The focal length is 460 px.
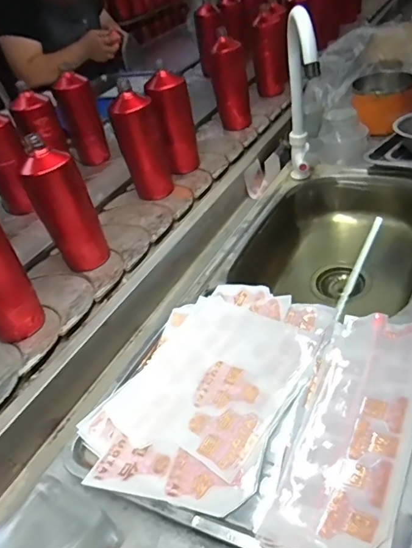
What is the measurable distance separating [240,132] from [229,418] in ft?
2.67

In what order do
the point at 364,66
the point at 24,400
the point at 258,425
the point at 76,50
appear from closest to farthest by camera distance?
the point at 258,425 → the point at 24,400 → the point at 364,66 → the point at 76,50

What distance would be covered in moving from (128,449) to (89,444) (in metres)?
0.05

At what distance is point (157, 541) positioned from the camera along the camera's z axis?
1.408ft

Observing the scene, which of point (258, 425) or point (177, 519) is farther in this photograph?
point (258, 425)

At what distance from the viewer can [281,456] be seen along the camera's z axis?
1.521 ft

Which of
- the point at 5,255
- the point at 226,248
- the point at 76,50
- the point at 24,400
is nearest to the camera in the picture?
the point at 24,400

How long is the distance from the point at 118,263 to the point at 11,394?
0.891ft

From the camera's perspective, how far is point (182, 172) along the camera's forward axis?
102.7cm

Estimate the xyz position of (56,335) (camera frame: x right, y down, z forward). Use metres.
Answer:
(-0.209, 0.087, 0.656)

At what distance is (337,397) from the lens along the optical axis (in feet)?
1.66

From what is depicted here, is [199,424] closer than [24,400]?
Yes

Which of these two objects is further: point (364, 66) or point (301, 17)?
point (364, 66)

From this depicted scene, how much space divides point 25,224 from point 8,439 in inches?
21.04

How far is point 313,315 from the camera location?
0.59 m

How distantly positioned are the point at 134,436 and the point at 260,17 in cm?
114.2

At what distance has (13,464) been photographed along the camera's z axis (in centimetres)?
55.0

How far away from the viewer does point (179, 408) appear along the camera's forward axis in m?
0.54

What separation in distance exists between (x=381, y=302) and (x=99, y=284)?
48.6 cm

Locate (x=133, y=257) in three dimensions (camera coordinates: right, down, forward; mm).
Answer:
(-120, -26, 778)

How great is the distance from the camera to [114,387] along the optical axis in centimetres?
58.1

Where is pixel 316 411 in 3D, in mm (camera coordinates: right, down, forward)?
(124, 154, 498)

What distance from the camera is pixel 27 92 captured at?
3.229 feet
